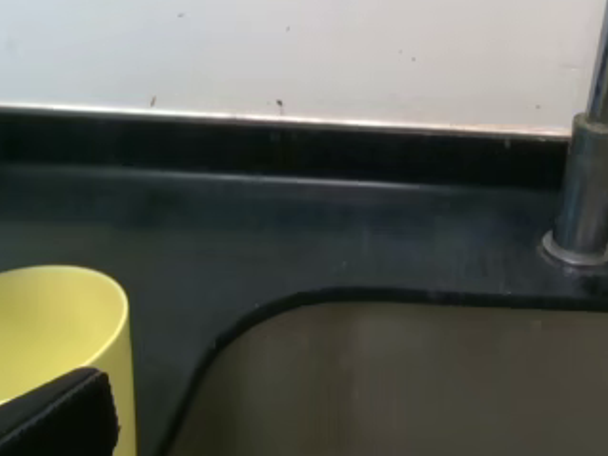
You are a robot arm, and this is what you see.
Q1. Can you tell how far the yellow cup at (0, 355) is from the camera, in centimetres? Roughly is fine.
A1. Somewhere near 26 centimetres.

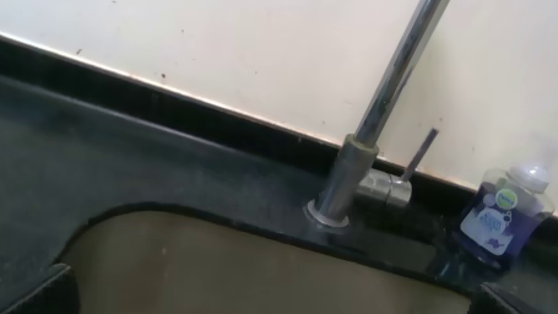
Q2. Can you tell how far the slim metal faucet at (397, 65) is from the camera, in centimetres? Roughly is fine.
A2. Somewhere near 34 centimetres.

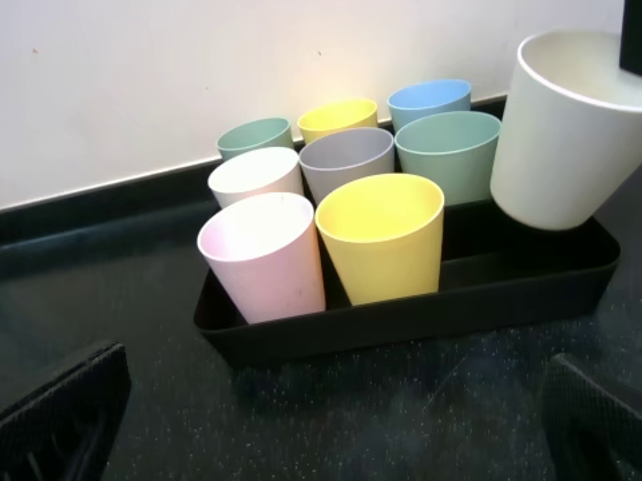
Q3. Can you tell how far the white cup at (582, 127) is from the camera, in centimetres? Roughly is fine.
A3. Somewhere near 20 centimetres.

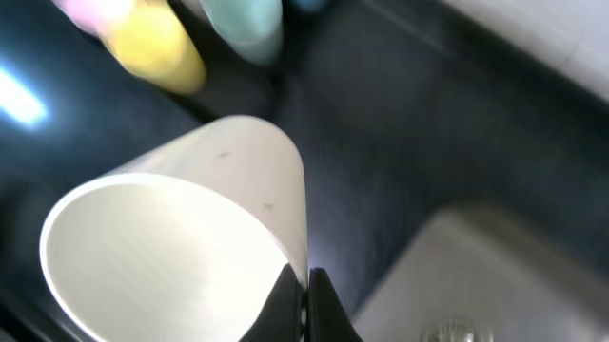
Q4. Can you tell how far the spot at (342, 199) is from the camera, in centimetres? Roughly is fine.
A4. Somewhere near 33 centimetres.

